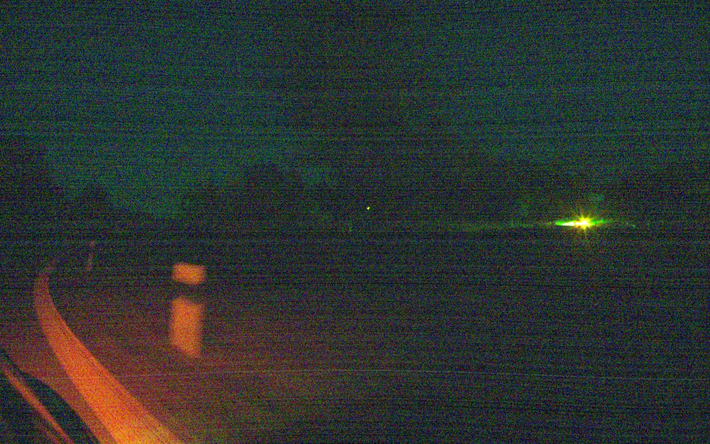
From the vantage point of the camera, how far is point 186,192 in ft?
149

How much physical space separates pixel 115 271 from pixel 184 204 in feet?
112

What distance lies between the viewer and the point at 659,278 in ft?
41.7

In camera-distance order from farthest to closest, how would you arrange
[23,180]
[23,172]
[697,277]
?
[23,172]
[23,180]
[697,277]

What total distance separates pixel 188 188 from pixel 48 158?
1482 centimetres

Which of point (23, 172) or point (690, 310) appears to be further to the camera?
point (23, 172)

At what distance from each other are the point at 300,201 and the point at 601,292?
1003 cm

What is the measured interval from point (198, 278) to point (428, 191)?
8.50m

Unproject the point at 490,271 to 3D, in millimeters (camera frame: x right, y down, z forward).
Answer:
(6357, 2228, 16639)

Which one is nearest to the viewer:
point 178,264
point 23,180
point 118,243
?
point 178,264

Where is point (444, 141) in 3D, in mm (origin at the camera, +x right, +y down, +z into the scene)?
(3202, -2598, 12457)

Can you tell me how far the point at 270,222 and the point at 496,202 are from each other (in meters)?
69.7

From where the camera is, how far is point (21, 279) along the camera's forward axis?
35.8 feet

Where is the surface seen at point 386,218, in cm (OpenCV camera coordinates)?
(142, -9, 1397)

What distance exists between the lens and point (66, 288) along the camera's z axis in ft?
29.9

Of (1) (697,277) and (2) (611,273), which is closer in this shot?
(1) (697,277)

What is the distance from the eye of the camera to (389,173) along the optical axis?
1353 cm

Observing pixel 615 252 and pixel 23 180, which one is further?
pixel 23 180

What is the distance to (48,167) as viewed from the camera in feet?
139

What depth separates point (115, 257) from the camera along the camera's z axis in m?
19.2

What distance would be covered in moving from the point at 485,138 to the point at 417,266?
9.93 m

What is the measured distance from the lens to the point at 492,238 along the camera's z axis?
45.7m

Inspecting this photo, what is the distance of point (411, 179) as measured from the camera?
42.4 feet
